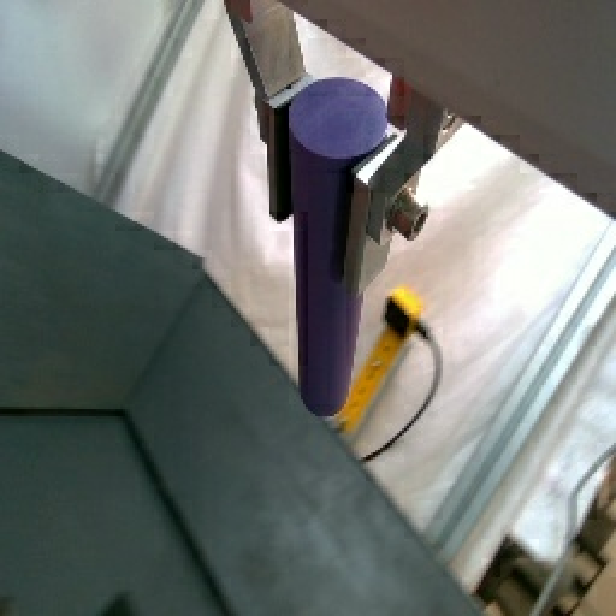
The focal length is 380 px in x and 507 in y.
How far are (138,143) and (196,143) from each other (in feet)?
0.620

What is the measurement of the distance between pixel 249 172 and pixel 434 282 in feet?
1.301

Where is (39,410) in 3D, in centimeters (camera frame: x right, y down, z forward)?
(-29.0, 8.3, 41.5)

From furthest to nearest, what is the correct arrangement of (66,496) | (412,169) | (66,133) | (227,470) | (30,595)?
(66,133) → (227,470) → (66,496) → (30,595) → (412,169)

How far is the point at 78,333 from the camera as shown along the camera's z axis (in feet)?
1.491

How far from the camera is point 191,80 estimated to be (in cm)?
89.4

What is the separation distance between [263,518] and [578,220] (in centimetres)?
51.6

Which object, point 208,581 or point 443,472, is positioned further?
point 443,472

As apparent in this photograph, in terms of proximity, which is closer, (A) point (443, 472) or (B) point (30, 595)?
(B) point (30, 595)

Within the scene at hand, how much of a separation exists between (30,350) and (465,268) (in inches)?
22.61

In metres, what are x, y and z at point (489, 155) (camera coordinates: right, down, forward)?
(0.298, -0.184, 0.590)

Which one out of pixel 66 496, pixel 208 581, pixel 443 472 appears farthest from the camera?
pixel 443 472

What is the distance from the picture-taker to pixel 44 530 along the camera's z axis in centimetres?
33.1

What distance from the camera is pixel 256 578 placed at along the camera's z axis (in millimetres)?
406

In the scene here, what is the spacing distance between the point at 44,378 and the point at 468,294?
560 millimetres

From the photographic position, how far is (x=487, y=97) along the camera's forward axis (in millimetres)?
66

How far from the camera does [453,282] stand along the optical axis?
1.878 feet

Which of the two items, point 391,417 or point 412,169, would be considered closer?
point 412,169

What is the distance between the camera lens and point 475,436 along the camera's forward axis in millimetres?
518

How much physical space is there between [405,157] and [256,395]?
17.75 inches

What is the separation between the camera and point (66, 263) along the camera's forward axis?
1.474 feet

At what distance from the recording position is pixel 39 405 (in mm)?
412

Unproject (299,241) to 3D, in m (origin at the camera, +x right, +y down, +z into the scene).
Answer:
(0.000, -0.020, 0.144)
